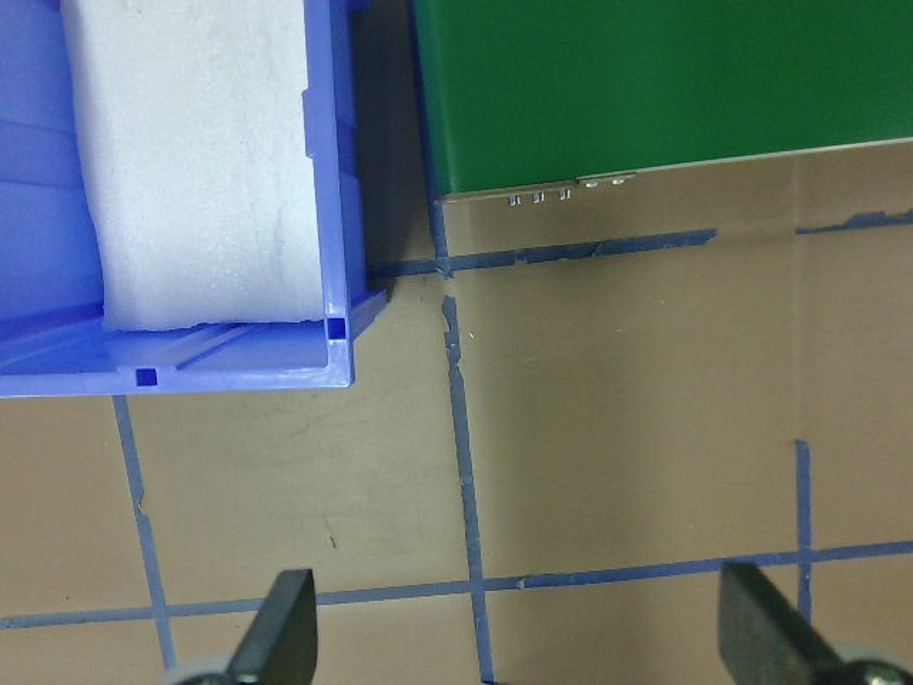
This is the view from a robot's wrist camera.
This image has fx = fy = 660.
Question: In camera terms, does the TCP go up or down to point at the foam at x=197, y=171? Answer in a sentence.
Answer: Going by the hand-eye camera, the hand must shift toward the foam at x=197, y=171 up.

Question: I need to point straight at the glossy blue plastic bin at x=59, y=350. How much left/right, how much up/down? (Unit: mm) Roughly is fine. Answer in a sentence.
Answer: In its own frame, the gripper should go toward the glossy blue plastic bin at x=59, y=350 by 237 millimeters left and 31 millimeters up.

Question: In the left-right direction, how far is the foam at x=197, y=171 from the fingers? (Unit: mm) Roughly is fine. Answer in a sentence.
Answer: Lining my fingers up with the foam at x=197, y=171 takes a sideways move of 173 millimeters left.

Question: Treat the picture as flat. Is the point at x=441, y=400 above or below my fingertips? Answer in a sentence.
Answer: In the picture, the point at x=441, y=400 is above the fingertips.

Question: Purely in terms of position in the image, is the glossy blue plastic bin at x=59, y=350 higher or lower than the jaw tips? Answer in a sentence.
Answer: The glossy blue plastic bin at x=59, y=350 is higher in the image.

